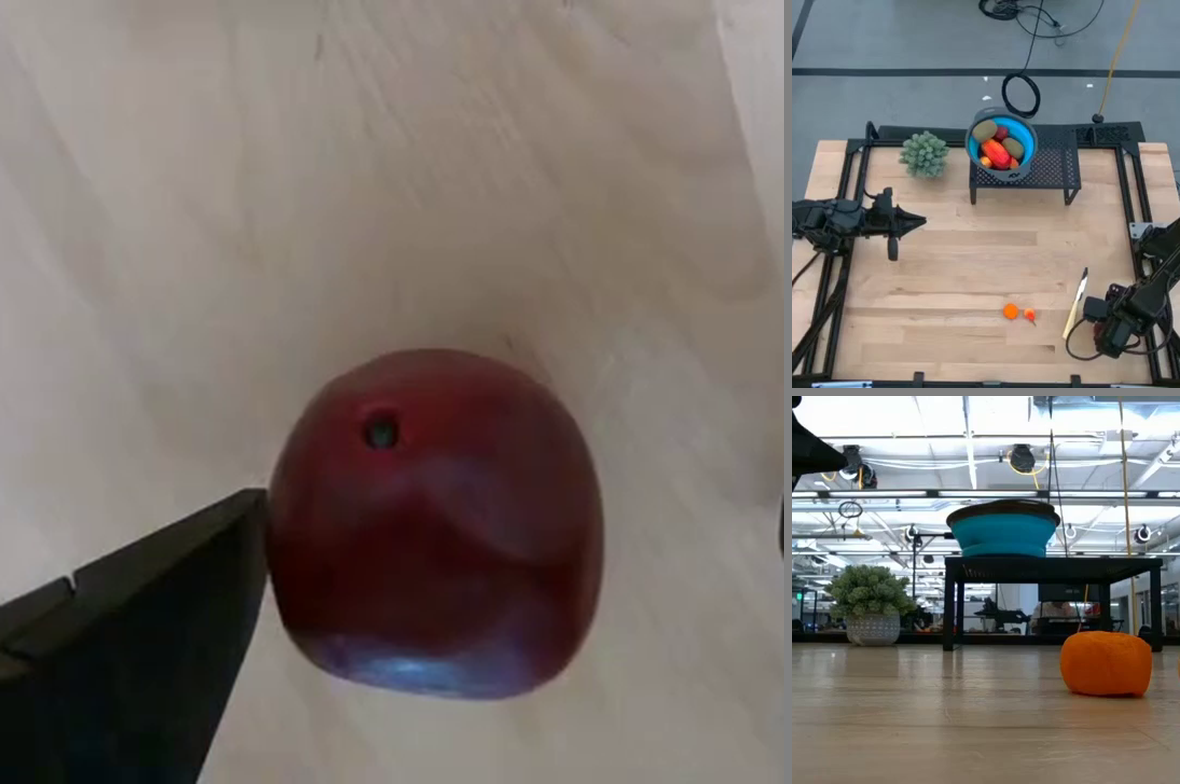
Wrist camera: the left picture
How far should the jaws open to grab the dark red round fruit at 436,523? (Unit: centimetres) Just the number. 4.1
